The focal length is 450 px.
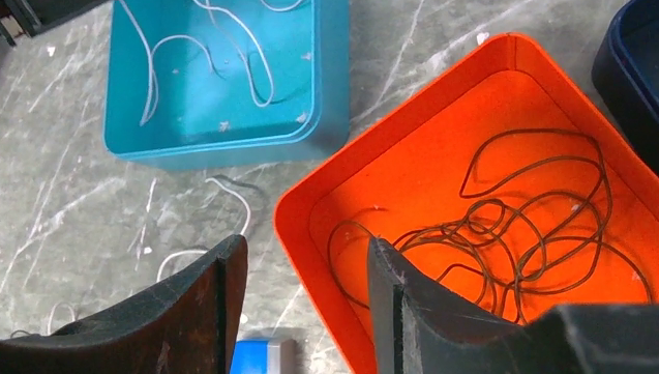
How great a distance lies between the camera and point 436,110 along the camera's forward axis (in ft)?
0.97

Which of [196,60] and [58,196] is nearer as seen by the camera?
[196,60]

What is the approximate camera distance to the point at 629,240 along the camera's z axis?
0.838ft

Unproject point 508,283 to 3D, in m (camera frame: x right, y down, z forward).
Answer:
(0.109, 0.059, 0.274)

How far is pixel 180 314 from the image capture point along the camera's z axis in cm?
8.3

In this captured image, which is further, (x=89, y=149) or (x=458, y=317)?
(x=89, y=149)

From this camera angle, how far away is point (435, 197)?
29.9 cm

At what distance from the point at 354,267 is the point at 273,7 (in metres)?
0.22

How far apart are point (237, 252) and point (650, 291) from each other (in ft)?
0.78

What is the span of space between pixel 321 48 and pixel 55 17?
0.17 metres

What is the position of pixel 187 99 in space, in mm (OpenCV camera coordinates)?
(-125, -76, 393)

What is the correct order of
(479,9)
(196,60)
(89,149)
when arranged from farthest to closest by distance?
1. (89,149)
2. (196,60)
3. (479,9)

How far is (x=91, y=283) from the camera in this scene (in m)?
0.41

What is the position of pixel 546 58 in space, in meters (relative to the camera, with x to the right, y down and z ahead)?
(0.113, -0.067, 0.234)

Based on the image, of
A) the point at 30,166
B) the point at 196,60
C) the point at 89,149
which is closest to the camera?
the point at 196,60

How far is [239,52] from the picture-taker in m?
0.38

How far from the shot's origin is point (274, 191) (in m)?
0.35

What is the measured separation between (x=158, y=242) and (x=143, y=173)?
66 millimetres

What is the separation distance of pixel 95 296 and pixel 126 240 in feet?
0.20

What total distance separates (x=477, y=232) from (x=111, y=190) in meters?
0.33

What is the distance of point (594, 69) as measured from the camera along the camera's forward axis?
268 millimetres

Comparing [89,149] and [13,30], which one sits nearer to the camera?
[13,30]

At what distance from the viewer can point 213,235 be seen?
0.37m
